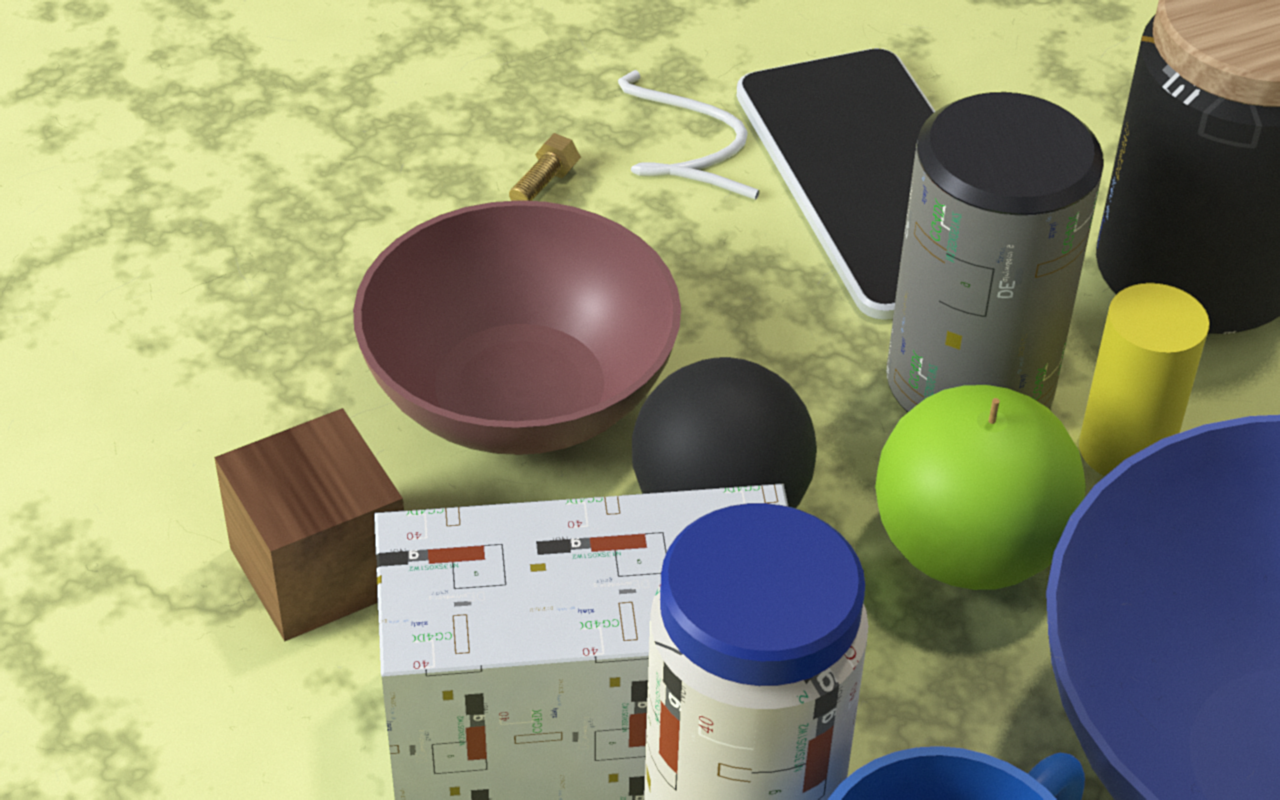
Input: What's the distance to the ball at (x=724, y=431) from the camera position?
Output: About 78.5 cm.
Input: The bowl at (x=517, y=324) — depth?
Output: About 90.1 cm.
Input: How much distance separates the camera from the cylinder at (x=1142, y=373)?
Output: About 81.4 cm.
Input: The cube at (x=307, y=520) or the spot at (x=578, y=220), which one's closer?
Output: The cube at (x=307, y=520).
Input: Does the spot at (x=685, y=165) sit beyond the 40 cm mark from the camera? Reply YES or NO.
Output: YES.
